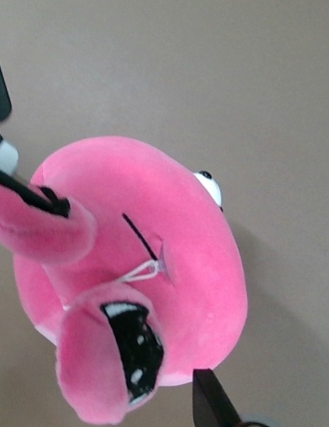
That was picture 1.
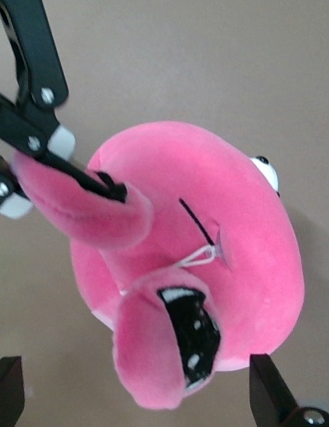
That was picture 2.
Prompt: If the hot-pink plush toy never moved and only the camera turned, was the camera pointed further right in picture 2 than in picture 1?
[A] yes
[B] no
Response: B

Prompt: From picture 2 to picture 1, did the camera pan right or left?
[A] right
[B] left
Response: A

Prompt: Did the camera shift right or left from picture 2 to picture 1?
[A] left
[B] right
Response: B

